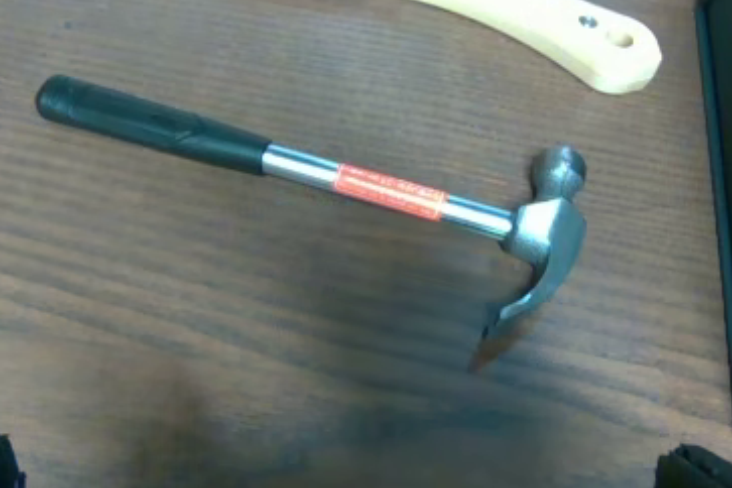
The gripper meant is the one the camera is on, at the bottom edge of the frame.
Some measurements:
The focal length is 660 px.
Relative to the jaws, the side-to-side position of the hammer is 0.06 meters to the right.
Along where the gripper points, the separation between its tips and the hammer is 0.11 meters.
